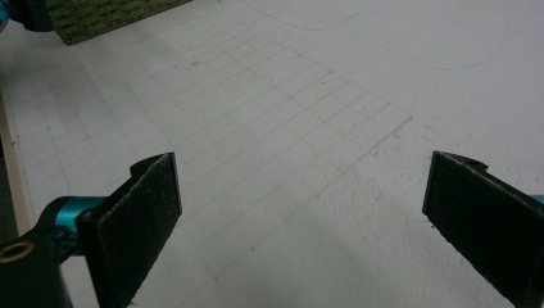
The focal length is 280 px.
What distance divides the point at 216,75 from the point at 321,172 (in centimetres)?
14.2

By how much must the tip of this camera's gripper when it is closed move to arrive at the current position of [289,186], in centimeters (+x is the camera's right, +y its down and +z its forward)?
(0.2, 1.4, 5.8)

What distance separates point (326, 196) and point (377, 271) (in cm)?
4.7

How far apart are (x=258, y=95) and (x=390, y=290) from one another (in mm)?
164

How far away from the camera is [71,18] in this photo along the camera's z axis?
1.018ft

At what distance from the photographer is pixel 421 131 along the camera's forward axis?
18.7cm

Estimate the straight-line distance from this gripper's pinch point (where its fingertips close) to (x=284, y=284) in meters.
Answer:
0.061

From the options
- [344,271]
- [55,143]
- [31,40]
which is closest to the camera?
[344,271]

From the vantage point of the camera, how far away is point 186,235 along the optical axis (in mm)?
157

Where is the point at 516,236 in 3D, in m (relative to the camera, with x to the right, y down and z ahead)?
(0.056, 0.019, 0.063)

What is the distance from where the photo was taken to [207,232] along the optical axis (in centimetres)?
15.6

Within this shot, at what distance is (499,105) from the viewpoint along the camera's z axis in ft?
0.638

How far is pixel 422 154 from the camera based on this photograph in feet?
0.573

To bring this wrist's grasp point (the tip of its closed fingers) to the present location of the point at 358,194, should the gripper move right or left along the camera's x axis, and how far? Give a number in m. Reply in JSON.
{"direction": "right", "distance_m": 0.042}

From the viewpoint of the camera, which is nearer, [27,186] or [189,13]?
[27,186]

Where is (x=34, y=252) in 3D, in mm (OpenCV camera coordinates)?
(-49, 20, 57)

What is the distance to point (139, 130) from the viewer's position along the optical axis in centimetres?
21.8

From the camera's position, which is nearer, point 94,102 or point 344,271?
point 344,271

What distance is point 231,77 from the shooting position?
0.249m

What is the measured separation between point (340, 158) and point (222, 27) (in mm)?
221

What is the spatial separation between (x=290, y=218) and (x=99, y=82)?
23.4cm

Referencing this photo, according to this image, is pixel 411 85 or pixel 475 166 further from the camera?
pixel 411 85

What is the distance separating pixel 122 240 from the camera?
65 millimetres

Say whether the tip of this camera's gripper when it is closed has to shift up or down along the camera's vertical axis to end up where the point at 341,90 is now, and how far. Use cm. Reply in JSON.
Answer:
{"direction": "up", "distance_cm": 5.7}

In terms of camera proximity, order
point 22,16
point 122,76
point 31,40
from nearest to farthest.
point 22,16
point 122,76
point 31,40

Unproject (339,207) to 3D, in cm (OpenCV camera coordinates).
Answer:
(3.8, 3.0, 15.8)

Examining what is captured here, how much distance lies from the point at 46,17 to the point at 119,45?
0.434 ft
